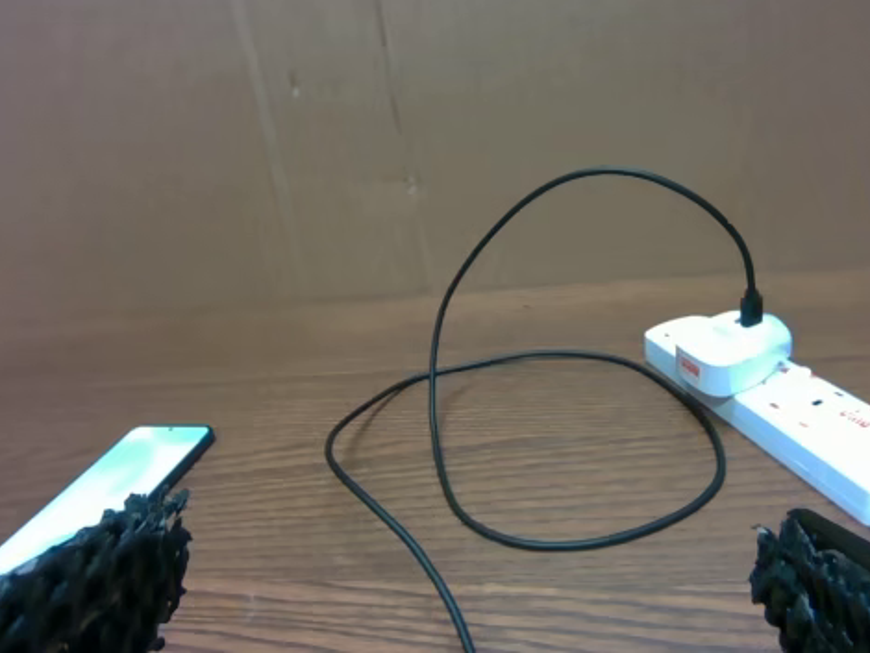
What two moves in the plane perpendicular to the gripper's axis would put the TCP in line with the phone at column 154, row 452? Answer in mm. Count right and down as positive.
-243, 199

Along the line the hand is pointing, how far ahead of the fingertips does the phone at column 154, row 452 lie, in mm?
282

